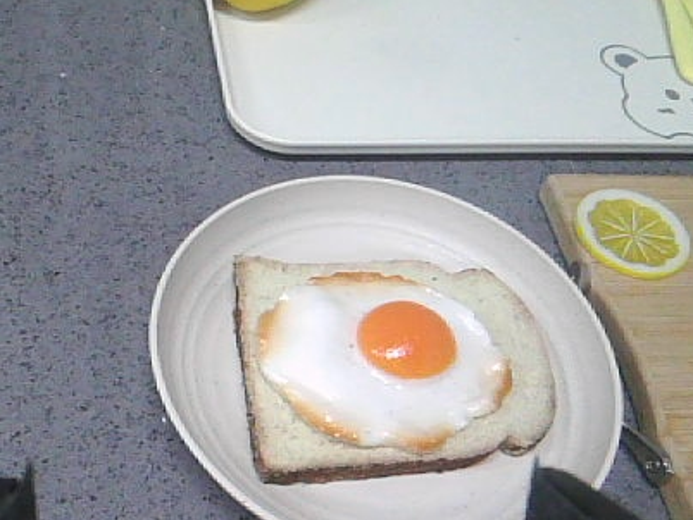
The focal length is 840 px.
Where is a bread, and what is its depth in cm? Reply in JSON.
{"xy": [295, 453], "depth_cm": 32.3}
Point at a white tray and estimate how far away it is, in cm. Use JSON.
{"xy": [405, 54], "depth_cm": 52.0}
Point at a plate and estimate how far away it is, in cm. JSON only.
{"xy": [452, 519], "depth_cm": 33.2}
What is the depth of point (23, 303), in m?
0.368
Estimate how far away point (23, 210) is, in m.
0.401
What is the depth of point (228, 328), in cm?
37.2
